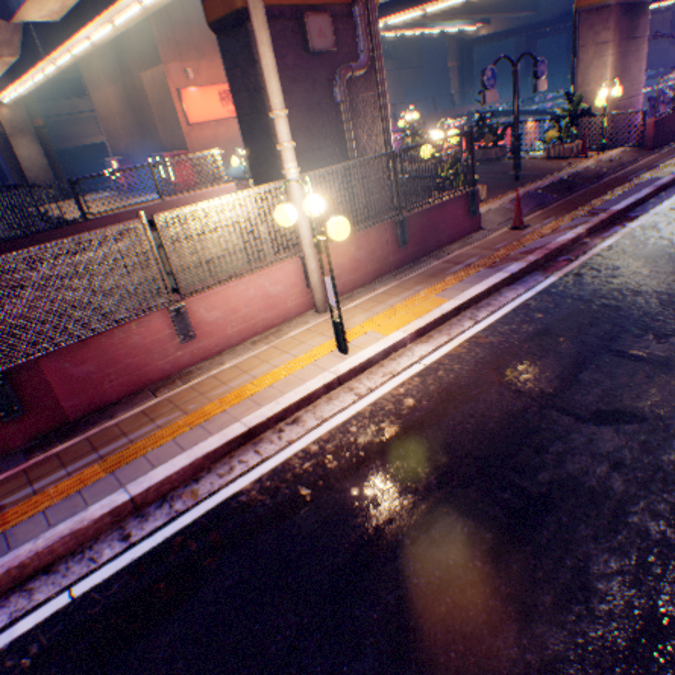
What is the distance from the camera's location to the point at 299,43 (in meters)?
8.99

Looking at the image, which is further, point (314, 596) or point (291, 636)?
point (314, 596)

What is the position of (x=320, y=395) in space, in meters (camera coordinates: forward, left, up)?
(6.33, 0.20, -0.76)

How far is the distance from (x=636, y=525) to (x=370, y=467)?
7.97ft

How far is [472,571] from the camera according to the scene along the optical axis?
369 cm

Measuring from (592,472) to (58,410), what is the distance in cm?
627

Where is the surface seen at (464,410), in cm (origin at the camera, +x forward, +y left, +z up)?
(557, -150, -86)

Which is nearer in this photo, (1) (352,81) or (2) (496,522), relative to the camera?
(2) (496,522)

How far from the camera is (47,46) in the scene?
756 inches

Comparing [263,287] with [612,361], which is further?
[263,287]

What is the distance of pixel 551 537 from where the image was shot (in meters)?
3.81

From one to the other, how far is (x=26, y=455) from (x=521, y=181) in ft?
46.9

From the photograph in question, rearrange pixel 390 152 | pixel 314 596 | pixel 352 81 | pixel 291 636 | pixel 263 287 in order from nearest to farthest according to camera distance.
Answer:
pixel 291 636 < pixel 314 596 < pixel 263 287 < pixel 390 152 < pixel 352 81

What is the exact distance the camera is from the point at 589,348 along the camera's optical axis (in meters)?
6.25

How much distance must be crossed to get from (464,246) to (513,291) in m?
2.45

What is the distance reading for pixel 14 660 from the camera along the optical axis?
385 cm

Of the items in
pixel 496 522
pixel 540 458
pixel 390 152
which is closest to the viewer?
pixel 496 522

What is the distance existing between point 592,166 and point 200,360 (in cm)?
1371

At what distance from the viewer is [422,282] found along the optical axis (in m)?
8.95

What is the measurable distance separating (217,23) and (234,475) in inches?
317

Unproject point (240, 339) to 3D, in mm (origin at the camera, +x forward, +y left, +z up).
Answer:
(7842, 1517, -39)

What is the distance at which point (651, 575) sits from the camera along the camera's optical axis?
335 centimetres

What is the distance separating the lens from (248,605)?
3844 millimetres
